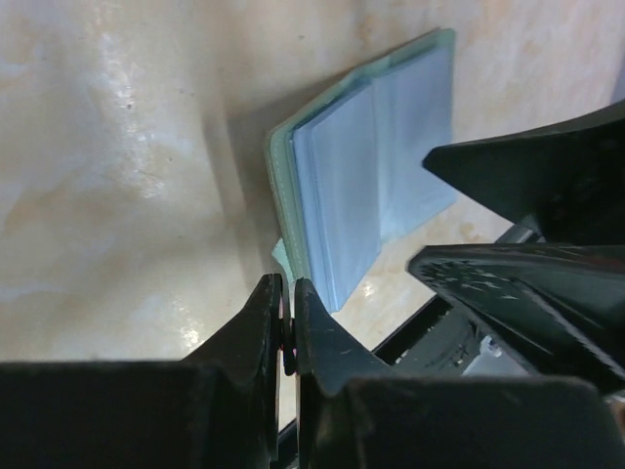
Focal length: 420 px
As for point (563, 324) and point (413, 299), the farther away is point (413, 299).
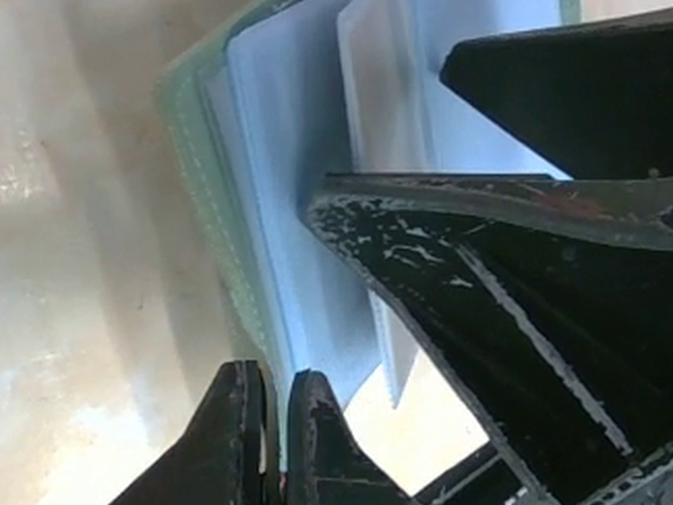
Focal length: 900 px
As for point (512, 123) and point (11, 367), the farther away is point (512, 123).
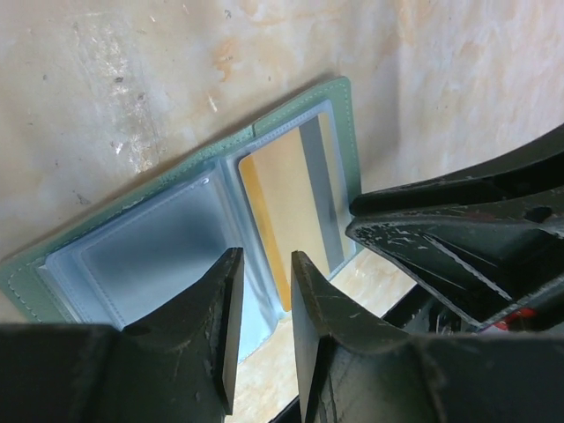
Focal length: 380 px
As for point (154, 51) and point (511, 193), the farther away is point (511, 193).
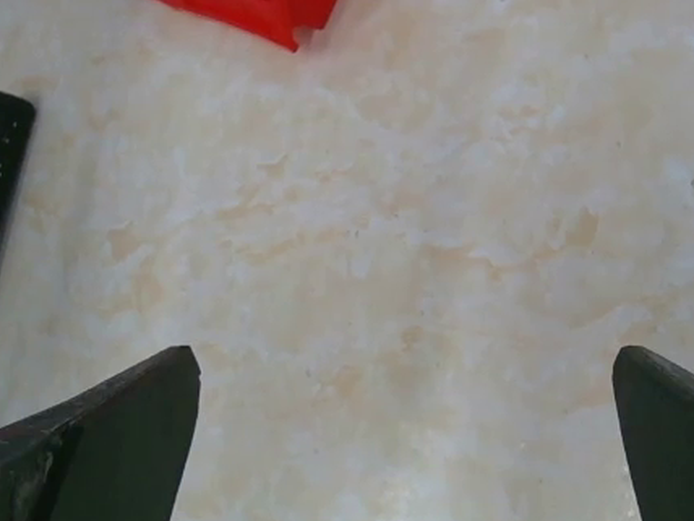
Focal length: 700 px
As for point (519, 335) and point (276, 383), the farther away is point (276, 383).
